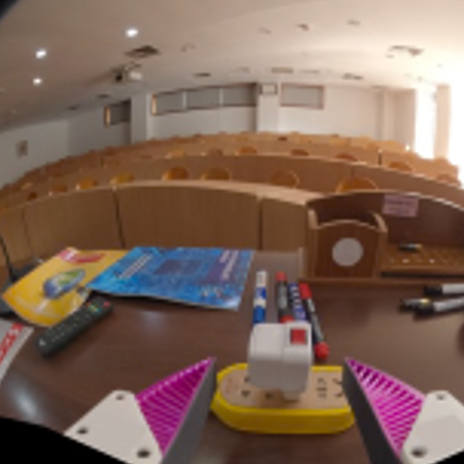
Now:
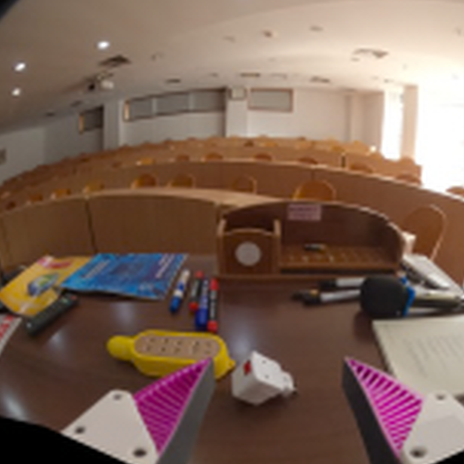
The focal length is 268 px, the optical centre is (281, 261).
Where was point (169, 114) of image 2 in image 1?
[198, 109]
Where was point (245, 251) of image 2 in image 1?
[344, 249]
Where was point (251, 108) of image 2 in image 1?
[283, 104]
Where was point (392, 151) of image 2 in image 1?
[426, 150]
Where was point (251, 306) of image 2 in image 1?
[359, 319]
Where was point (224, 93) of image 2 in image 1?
[254, 88]
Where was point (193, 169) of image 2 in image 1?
[228, 163]
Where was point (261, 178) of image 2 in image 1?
[300, 173]
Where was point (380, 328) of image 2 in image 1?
out of view
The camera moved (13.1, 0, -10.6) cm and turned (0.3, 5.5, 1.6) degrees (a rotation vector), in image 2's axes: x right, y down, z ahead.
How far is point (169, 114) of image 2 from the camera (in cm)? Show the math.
Match in image 1: (198, 109)
Lens distortion: too large to triangulate
Depth by eye ≈ 593.6 cm
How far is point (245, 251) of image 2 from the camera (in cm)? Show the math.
Match in image 1: (344, 249)
Lens distortion: small
With the camera's turn undone = (344, 249) rotated by (-0.3, -5.5, -1.6) degrees = (317, 249)
Shift in x = 317 - 245 = 72 px
Pixels from centre = 317 - 281 = 36 px
Depth = (focal length × move right - pixels from centre × move ahead) / shift = (268 × 13.1 - 36 × (-10.6)) / 72 = (3510.8 - (-381.6)) / 72 = 3892.4 / 72 = 54.1 cm
